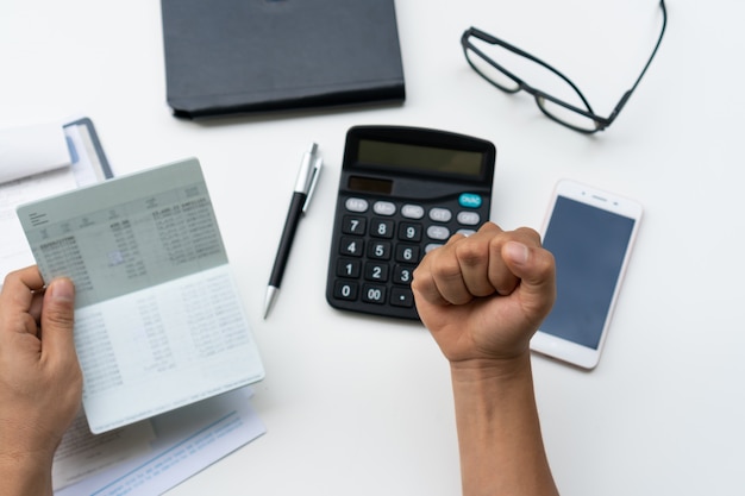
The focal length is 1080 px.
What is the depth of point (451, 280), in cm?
74.2
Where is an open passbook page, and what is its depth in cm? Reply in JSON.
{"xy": [146, 292], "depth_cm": 78.9}
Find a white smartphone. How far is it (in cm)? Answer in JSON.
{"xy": [586, 268], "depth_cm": 84.0}
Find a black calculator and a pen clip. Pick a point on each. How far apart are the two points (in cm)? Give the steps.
Black calculator: pixel (402, 209), depth ≈ 84.4 cm
Pen clip: pixel (313, 182), depth ≈ 85.5 cm
Offset in the image plane ≈ 7.3 cm
Depth offset = 85.5 - 84.4 = 1.1 cm
Distance = √(offset in the image plane² + depth offset²) = √(7.3² + 1.1²) = 7.4 cm
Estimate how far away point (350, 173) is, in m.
0.849
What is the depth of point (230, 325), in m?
0.796
